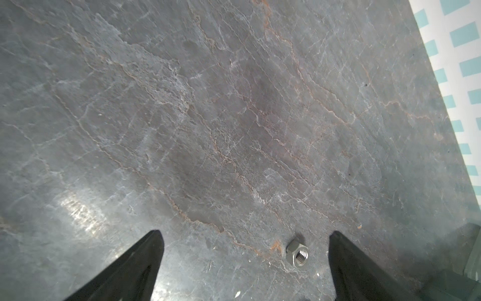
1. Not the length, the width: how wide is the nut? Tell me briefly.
The nut is roughly 2.8 cm across.
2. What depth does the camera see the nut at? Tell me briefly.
The nut has a depth from the camera of 18.6 cm.
